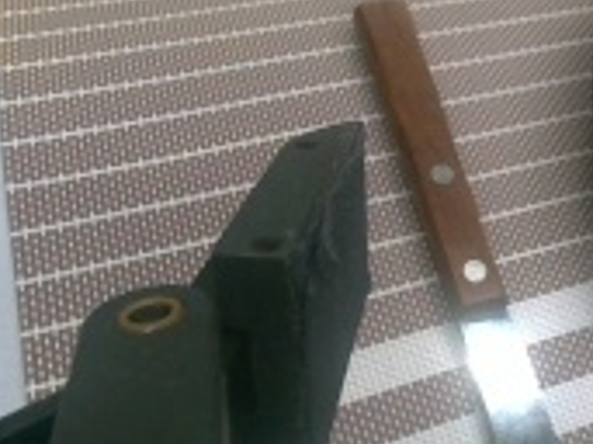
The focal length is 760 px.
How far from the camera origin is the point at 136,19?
23.5 cm

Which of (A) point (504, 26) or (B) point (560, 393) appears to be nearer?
(B) point (560, 393)

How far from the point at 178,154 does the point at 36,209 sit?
3.6 centimetres

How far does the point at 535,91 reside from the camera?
219 mm

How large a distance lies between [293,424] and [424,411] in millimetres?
107

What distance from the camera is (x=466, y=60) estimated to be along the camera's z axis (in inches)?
8.86

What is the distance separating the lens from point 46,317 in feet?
0.626

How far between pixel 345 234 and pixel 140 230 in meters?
0.119

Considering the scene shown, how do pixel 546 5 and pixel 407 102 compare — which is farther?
pixel 546 5

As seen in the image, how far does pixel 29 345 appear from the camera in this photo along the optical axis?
0.188 metres

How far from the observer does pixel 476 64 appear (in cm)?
22.5

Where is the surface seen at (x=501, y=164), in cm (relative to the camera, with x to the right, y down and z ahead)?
(5.8, -1.6, 20.9)

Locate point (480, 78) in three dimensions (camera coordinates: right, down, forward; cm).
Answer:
(5.6, -4.4, 22.2)

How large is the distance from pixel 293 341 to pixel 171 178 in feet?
0.449

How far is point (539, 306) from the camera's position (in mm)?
189

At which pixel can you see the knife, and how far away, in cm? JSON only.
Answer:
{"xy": [431, 161], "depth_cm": 19.8}

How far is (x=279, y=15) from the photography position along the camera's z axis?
23.4cm

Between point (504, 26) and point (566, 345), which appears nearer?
point (566, 345)
